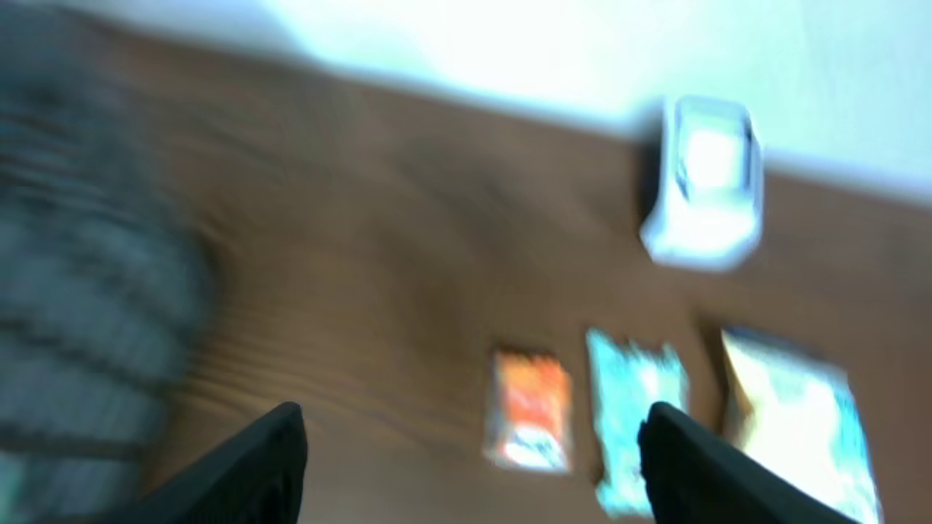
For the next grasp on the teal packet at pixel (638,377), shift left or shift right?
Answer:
Right for the teal packet at pixel (638,377).
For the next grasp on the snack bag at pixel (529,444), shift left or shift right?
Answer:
Right for the snack bag at pixel (529,444).
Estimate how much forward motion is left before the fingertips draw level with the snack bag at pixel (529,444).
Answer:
Around 0.174 meters forward.
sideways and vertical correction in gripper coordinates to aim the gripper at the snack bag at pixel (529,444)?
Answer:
Move the gripper 0.043 meters right and 0.192 meters down.
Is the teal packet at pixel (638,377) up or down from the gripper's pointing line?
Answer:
It's down.
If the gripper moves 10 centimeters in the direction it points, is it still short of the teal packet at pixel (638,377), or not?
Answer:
Yes.
